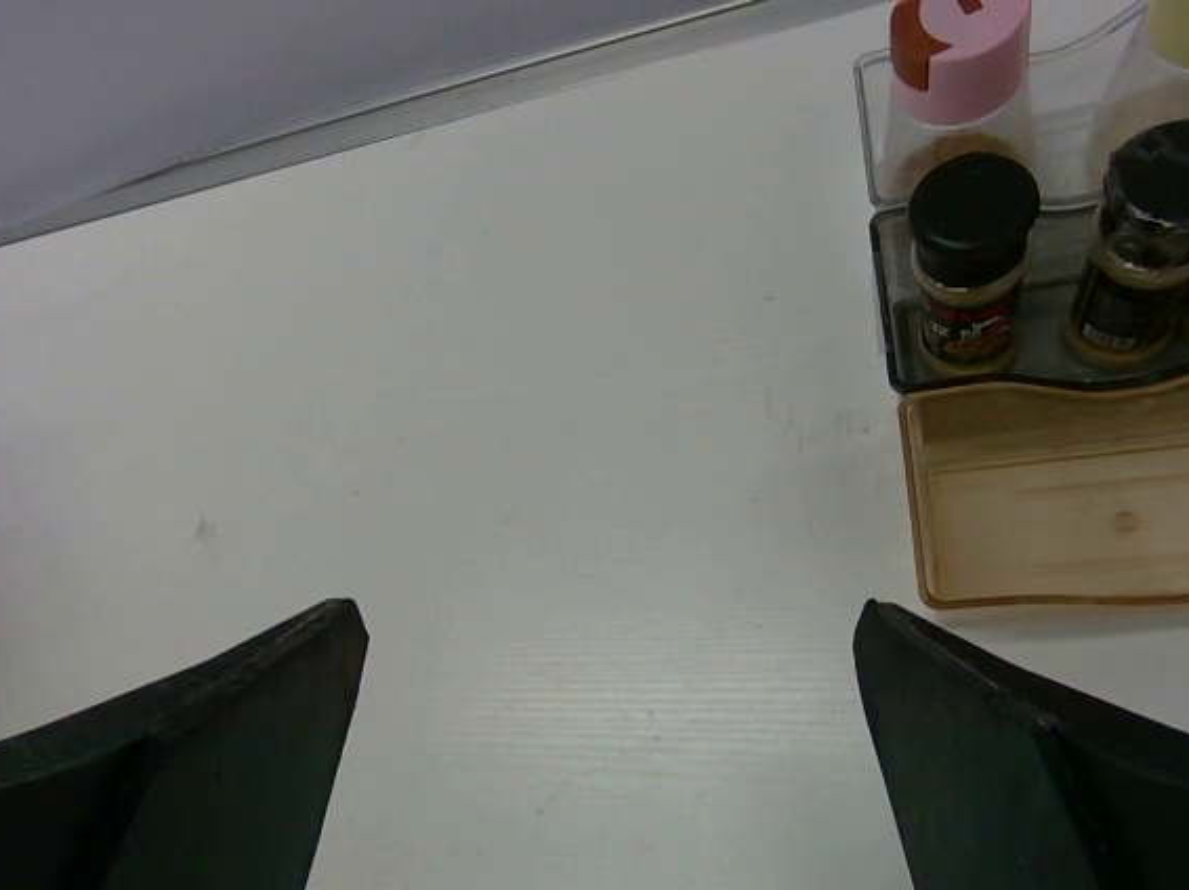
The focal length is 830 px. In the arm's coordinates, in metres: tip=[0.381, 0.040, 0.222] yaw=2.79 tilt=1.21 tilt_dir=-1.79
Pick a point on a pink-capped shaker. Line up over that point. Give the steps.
Pink-capped shaker: pixel (961, 51)
Spot straight below the gripper: (791, 709)
Error right in the picture ≈ 0.091 m
Error up in the picture ≈ 0.209 m
Picture right, in the arm's axes = (cos(yaw), sin(yaw)) = (cos(2.79), sin(2.79)) = (-0.939, 0.344)
Picture up, in the arm's axes = (-sin(yaw), cos(yaw)) = (-0.344, -0.939)
Move = error right × picture right + error up × picture up = 0.091 × (-0.939, 0.344) + 0.209 × (-0.344, -0.939) = (-0.157, -0.165) m
Goal = tip + move = (0.381, 0.040) + (-0.157, -0.165) = (0.224, -0.125) m
Distance to move = √((-0.157)² + (-0.165)²) = 0.228 m
Lined up already (within 0.02 m)? 0.228 ≥ 0.02, so no
